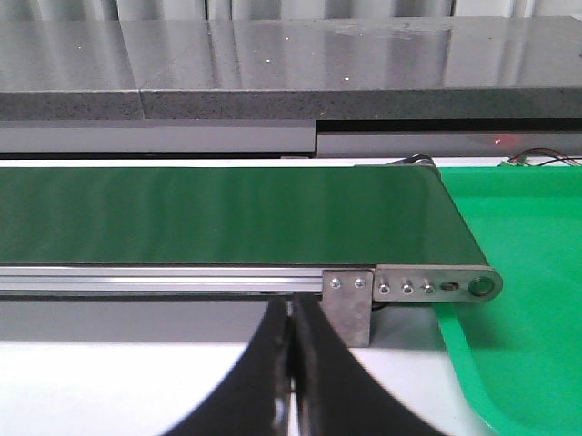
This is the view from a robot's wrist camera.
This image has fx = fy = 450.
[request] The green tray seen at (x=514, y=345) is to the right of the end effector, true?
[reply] Yes.
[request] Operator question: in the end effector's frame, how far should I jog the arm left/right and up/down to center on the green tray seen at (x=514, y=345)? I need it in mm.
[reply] 154 millimeters right, 131 millimeters down.
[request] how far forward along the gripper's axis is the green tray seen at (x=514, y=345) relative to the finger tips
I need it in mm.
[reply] 166 millimeters.
